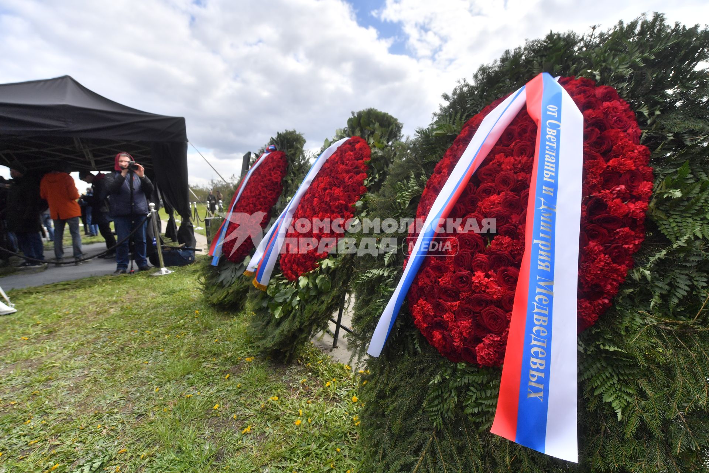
- Can you estimate how wide the red flower arrangement at 501,195 actually is? Reply in plain English.
- It measures about 73.6 centimeters.
- Can you estimate how wide the white red blue ribbon at 548,287 actually is? Reply in plain English.
- It measures about 17.8 centimeters.
- Work out how far the red flower arrangement at 501,195 is from the white red blue ribbon at 548,287. Reply in plain English.
- Straight line: 33.7 centimeters.
- Depth to the red flower arrangement at 501,195, please. Reply in plain English.
- Estimated at 125.9 centimeters.
